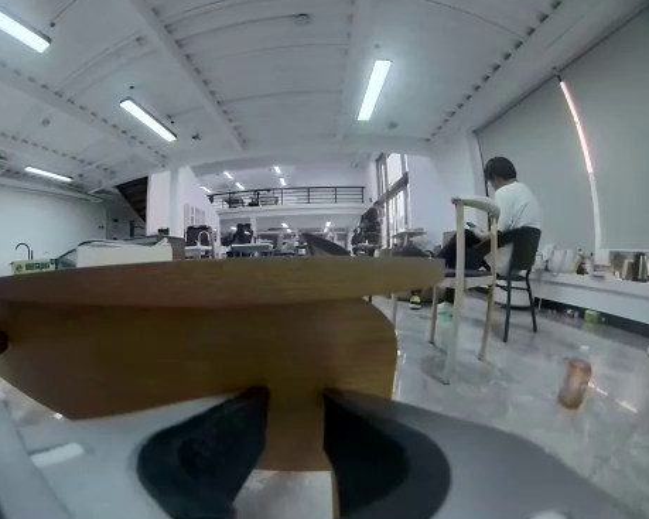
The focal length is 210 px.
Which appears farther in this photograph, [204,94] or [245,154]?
[245,154]

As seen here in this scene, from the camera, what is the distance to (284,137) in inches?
156.17

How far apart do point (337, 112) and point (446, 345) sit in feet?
12.108

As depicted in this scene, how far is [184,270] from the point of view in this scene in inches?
2.67

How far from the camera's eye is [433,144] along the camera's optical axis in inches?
157.46

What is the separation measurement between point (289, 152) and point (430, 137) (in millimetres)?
2883

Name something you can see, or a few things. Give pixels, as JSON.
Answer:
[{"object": "chair", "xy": [497, 256]}]

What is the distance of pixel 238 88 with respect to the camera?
246.8 centimetres

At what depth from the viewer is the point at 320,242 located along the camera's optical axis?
1417mm

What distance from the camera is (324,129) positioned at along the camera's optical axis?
3782 mm

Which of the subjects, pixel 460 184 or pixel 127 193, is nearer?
pixel 460 184

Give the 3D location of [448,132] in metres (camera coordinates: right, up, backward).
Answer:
(2.294, 2.330, -3.448)

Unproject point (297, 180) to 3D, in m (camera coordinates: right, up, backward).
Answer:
(-0.727, 2.273, -5.948)

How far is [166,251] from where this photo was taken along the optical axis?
35.8 centimetres

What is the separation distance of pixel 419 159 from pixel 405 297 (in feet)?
12.183

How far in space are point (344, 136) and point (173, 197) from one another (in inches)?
148.35

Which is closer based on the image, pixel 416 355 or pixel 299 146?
pixel 416 355

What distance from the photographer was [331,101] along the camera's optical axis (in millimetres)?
3007
